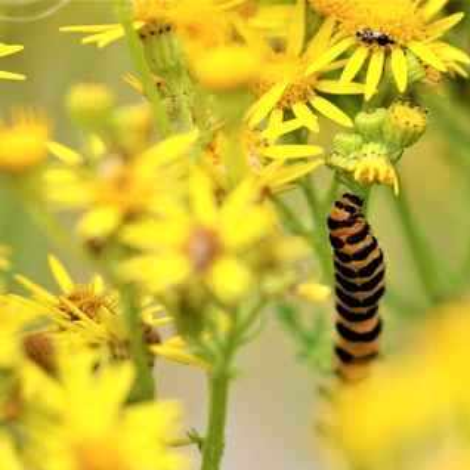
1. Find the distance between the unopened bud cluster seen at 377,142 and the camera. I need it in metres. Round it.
Around 0.17 metres
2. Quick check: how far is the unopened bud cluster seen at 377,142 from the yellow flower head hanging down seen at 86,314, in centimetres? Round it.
Around 4 centimetres
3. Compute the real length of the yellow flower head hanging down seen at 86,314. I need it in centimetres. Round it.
Around 2 centimetres
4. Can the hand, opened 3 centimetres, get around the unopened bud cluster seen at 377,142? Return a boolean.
True
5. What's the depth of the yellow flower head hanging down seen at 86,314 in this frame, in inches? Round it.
Around 7 inches
